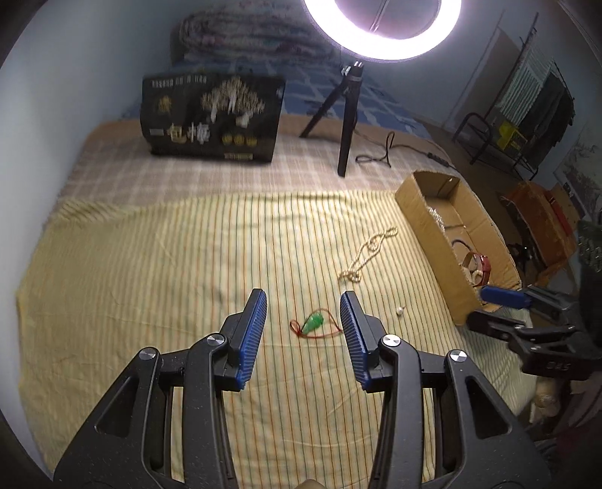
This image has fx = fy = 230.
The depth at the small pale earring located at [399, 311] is 27 cm.
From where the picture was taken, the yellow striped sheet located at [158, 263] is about 24 cm away.
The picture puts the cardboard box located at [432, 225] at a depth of 30 cm.
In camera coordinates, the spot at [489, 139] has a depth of 125 cm.
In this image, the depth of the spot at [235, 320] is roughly 9 cm.
